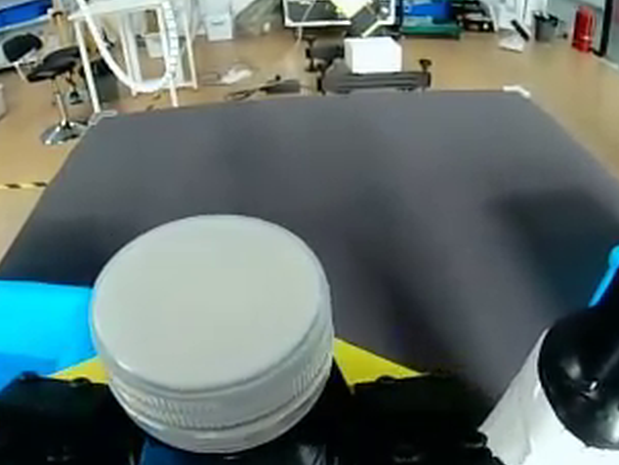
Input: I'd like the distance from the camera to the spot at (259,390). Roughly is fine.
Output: It's about 6 centimeters away.
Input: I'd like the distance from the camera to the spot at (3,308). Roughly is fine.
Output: It's about 23 centimeters away.
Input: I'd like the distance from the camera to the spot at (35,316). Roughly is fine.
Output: It's about 23 centimeters away.
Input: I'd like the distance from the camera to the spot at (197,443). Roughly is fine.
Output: It's about 7 centimeters away.
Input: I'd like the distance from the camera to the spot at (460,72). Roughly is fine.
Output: It's about 281 centimeters away.
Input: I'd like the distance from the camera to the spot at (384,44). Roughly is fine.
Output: It's about 228 centimeters away.
